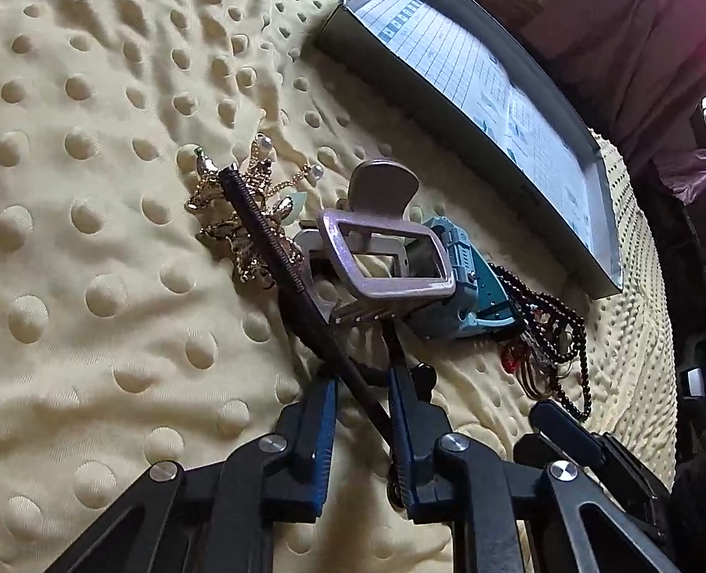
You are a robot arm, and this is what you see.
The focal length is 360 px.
* **distance from camera to the point at [510, 184]:** 0.22 m
* **the point at [312, 95]/the point at [160, 140] closer to camera:** the point at [160, 140]
* **lens-to-point at [447, 248] distance:** 0.15 m
* **the point at [357, 338] depth from viewpoint:** 0.13 m
* **the point at [375, 211] distance from lens:** 0.13 m
